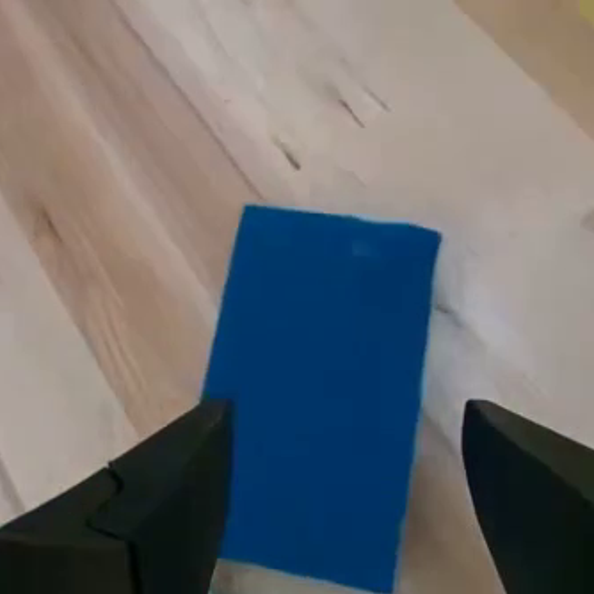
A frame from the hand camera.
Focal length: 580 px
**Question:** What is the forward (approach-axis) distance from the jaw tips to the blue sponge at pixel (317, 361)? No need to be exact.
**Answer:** 5 centimeters along the approach axis.

